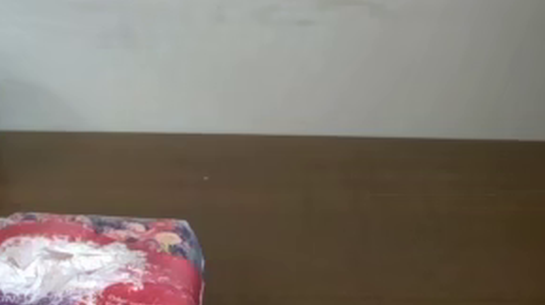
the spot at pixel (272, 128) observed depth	64.3 centimeters
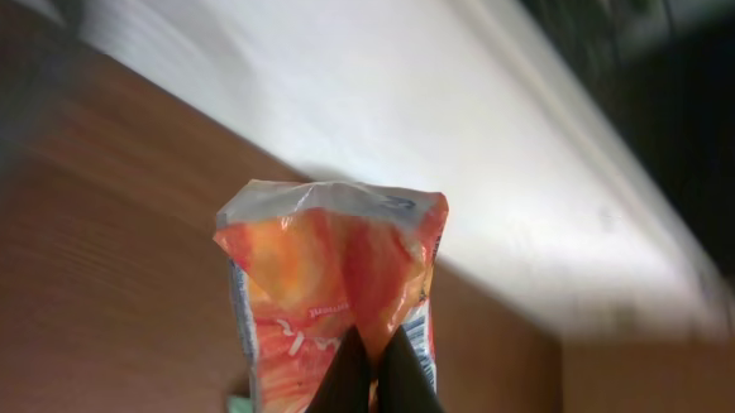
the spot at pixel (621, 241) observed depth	61.5 centimeters
